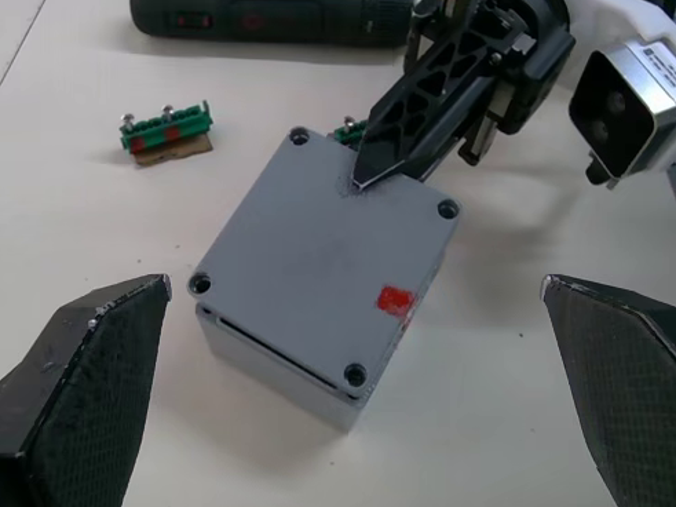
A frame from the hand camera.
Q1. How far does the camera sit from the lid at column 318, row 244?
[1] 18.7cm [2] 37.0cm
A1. 1

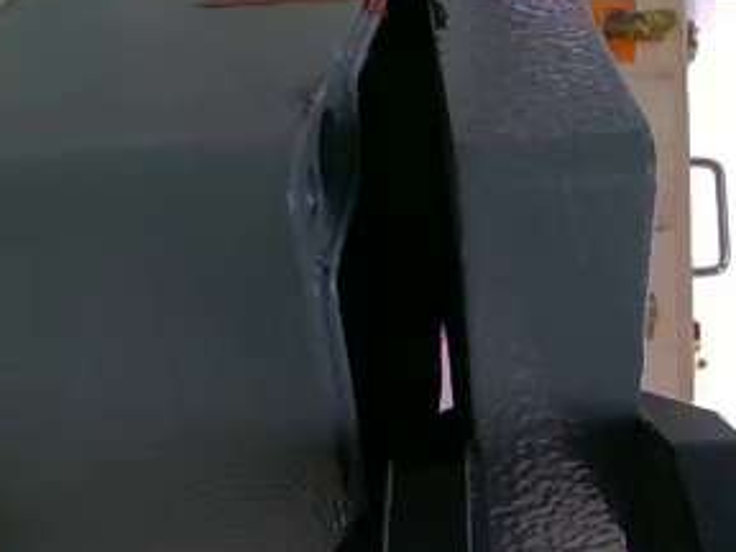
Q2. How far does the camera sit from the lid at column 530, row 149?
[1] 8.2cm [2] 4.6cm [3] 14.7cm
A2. 1

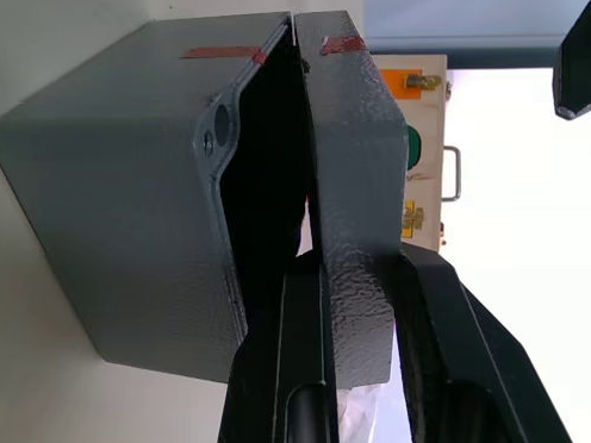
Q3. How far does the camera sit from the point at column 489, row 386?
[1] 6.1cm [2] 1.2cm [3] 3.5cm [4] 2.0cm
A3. 1

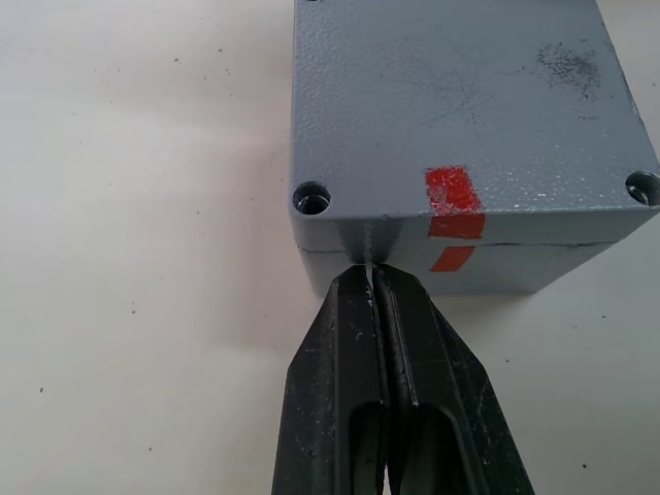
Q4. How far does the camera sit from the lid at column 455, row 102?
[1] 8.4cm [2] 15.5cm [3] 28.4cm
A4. 1

